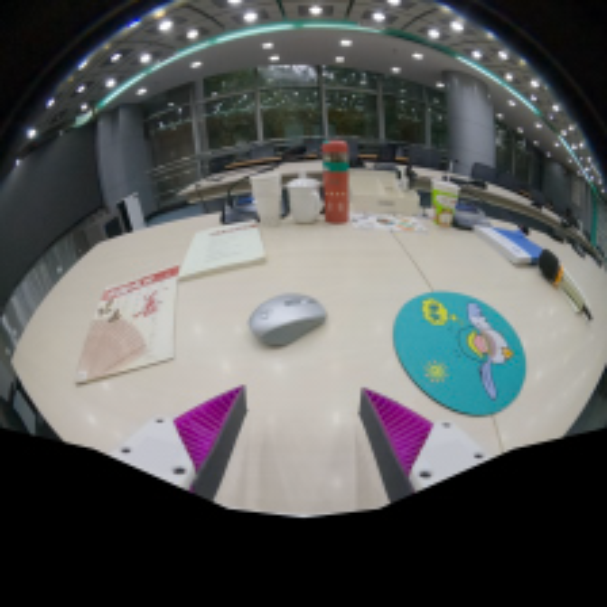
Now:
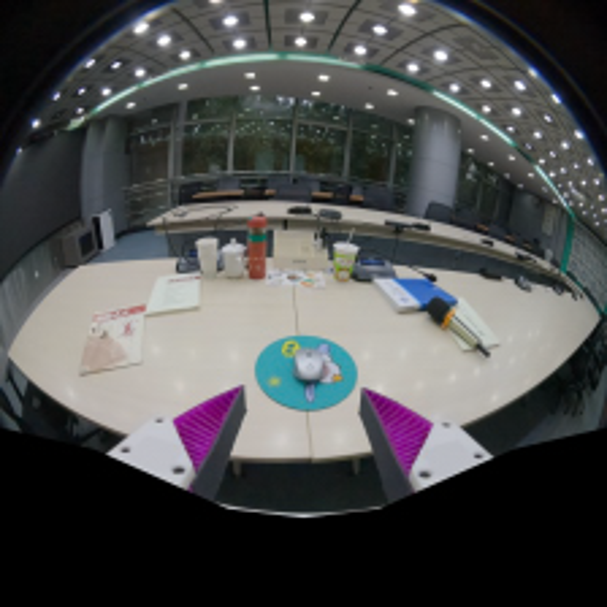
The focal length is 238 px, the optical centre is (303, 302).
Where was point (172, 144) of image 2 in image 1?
[194, 123]
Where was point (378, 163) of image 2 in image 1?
[409, 128]
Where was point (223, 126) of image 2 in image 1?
[247, 98]
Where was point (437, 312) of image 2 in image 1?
[549, 268]
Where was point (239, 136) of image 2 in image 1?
[264, 110]
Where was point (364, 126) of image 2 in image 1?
[393, 90]
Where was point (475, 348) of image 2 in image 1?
[581, 310]
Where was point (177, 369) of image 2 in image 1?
[244, 367]
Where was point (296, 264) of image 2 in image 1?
[383, 206]
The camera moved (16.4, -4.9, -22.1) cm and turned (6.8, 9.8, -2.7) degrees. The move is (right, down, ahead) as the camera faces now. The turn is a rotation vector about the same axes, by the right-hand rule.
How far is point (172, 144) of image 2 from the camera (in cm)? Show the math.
Match in image 1: (194, 123)
Lens distortion: too large to triangulate
Depth ~ 358.7 cm
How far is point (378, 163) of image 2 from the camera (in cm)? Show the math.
Match in image 1: (409, 128)
Lens distortion: too large to triangulate
Depth ~ 502.9 cm
